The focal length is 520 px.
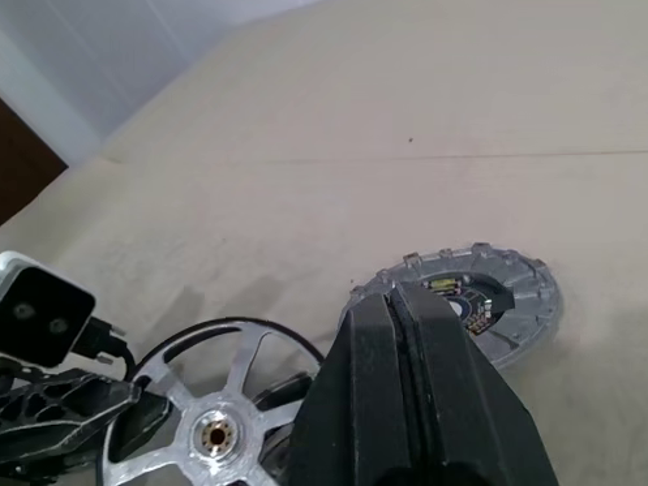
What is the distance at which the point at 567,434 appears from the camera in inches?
6.29

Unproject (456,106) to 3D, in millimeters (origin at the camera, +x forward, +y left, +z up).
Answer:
(340, -89, 91)

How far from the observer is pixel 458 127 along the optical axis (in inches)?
12.68

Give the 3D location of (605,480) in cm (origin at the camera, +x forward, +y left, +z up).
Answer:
(14.5, -8.4, -7.1)

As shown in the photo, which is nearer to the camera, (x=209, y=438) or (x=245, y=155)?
(x=209, y=438)

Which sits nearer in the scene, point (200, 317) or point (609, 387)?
point (609, 387)

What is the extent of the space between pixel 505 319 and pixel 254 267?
178 mm

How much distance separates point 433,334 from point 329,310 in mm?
191

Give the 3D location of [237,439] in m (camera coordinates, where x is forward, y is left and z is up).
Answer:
(0.155, 0.026, -0.061)

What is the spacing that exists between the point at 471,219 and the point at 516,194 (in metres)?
0.025

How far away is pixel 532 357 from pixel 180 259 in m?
0.273

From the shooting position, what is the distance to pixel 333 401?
0.068 meters

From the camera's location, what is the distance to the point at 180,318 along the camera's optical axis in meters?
0.326

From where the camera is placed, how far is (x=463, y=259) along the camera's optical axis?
227 millimetres

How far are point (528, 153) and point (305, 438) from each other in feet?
0.802

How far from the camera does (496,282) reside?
0.683ft

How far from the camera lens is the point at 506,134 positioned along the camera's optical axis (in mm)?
290

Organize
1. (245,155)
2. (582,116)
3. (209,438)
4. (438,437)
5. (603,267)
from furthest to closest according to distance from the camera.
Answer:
(245,155)
(582,116)
(603,267)
(209,438)
(438,437)

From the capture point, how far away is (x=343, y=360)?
0.075 m

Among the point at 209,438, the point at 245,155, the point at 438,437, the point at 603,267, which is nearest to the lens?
the point at 438,437

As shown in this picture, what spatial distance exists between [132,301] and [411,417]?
1.135 feet

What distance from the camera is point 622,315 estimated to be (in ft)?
0.587
